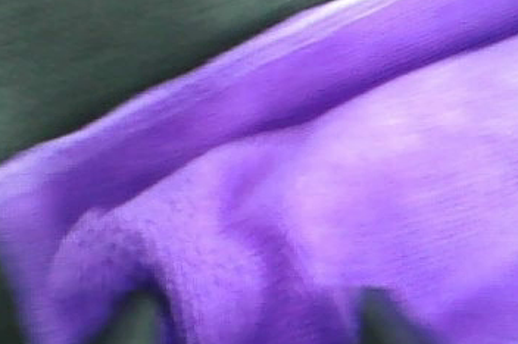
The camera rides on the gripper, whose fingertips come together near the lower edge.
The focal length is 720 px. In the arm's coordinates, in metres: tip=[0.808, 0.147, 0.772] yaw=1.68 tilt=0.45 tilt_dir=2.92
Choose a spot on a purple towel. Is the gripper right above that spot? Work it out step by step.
Purple towel: pixel (481, 138)
Going straight down, the gripper lands at: (251, 342)
Error right in the image ≈ 0.047 m
Error up in the image ≈ 0.036 m
Image right, in the arm's axes = (cos(yaw), sin(yaw)) = (cos(1.68), sin(1.68)) = (-0.109, 0.994)
Image up, in the arm's axes = (-sin(yaw), cos(yaw)) = (-0.994, -0.109)
Move = error right × image right + error up × image up = 0.047 × (-0.109, 0.994) + 0.036 × (-0.994, -0.109) = (-0.041, 0.043) m
Target = tip + move = (0.808, 0.147) + (-0.041, 0.043) = (0.767, 0.190) m
Length of the move = √((-0.041)² + 0.043²) = 0.059 m
Lined up (within 0.02 m)? 0.059 ≥ 0.02, so no
